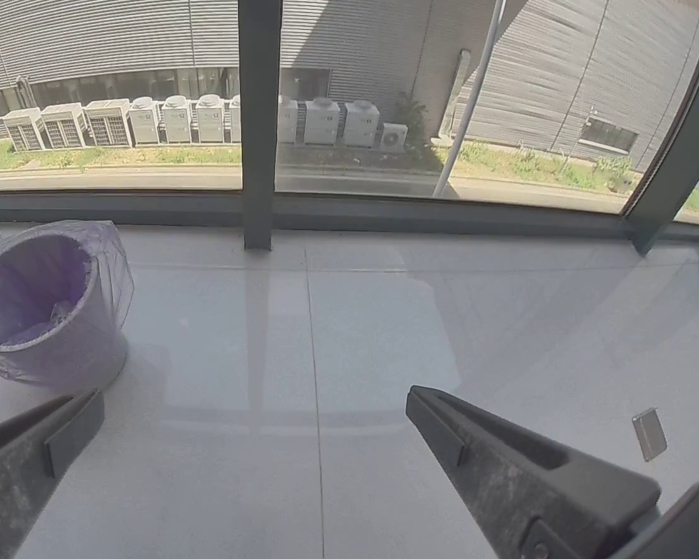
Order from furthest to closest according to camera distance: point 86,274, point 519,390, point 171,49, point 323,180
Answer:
point 323,180, point 519,390, point 171,49, point 86,274

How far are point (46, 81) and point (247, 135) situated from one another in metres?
0.542

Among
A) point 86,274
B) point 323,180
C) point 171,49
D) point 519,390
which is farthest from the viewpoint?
point 323,180

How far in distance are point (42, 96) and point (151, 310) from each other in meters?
0.598

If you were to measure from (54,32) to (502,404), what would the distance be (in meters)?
1.201

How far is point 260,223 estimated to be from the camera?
669 mm

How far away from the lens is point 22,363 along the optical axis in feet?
0.874

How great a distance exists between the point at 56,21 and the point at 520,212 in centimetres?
130.9

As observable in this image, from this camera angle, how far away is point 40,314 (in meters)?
0.400

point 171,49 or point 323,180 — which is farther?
point 323,180

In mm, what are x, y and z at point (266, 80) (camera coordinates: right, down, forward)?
(-116, -310, 439)

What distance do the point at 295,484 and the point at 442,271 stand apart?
1.890 ft

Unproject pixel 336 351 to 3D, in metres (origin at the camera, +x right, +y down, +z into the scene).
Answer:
(-0.021, 0.137, 0.627)

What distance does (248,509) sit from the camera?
424mm

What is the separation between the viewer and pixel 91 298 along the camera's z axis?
0.323 metres

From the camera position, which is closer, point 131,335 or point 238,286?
point 131,335

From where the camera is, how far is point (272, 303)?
66.2cm

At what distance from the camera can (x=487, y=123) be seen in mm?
780

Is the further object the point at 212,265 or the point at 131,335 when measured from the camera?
the point at 212,265

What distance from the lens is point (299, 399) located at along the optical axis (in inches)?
21.74

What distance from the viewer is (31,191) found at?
2.021 feet

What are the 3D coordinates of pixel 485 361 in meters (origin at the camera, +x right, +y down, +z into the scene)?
(0.286, 0.171, 0.684)

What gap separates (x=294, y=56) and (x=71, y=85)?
20.54 inches
